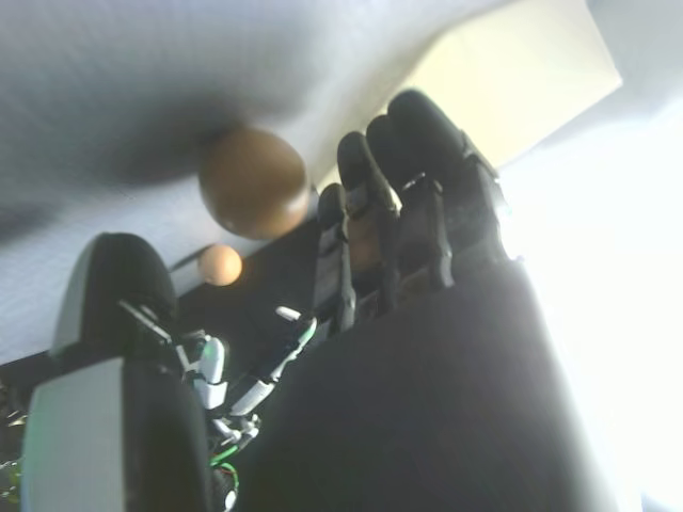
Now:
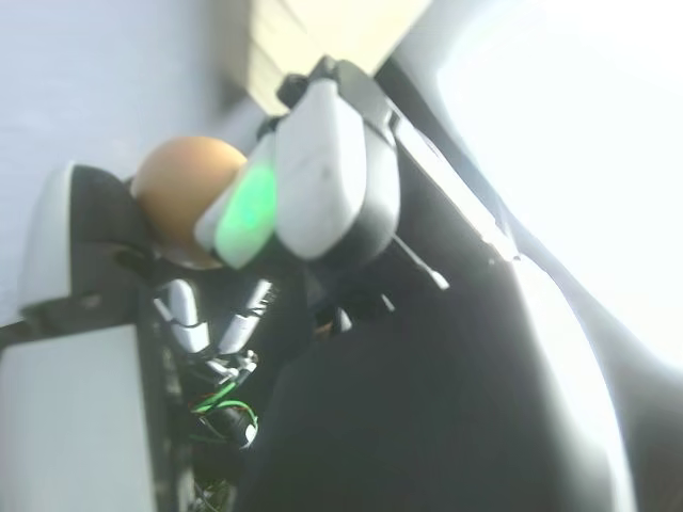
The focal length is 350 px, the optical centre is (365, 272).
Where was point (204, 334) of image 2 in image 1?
[222, 393]
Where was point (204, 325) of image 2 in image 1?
[225, 385]
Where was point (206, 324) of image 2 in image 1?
[227, 384]
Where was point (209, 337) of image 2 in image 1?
[225, 396]
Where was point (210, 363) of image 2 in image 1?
[216, 421]
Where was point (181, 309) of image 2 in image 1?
[211, 367]
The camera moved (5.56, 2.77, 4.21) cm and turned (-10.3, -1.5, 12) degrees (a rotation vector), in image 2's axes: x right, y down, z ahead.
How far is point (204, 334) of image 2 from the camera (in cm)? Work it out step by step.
In image 1: (222, 393)
Lens distortion: small
Without the rotation = (222, 393) rotated by (10.3, 1.5, -12) degrees = (260, 350)
Shift in x = 260 - 204 = 56 px
Pixels from centre = 260 - 365 = -105 px
Depth = (focal length × move right - pixels from centre × move ahead) / shift = (350 × 5.56 - (-105) × 4.21) / 56 = (1946 - (-442.05)) / 56 = 2388.05 / 56 = 42.6 cm
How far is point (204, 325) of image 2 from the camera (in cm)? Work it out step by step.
In image 1: (225, 385)
Lens distortion: small
Without the rotation = (225, 385) rotated by (10.3, 1.5, -12) degrees = (260, 342)
Shift in x = 260 - 204 = 56 px
Pixels from centre = 260 - 365 = -105 px
Depth = (focal length × move right - pixels from centre × move ahead) / shift = (350 × 5.56 - (-105) × 4.21) / 56 = (1946 - (-442.05)) / 56 = 2388.05 / 56 = 42.6 cm
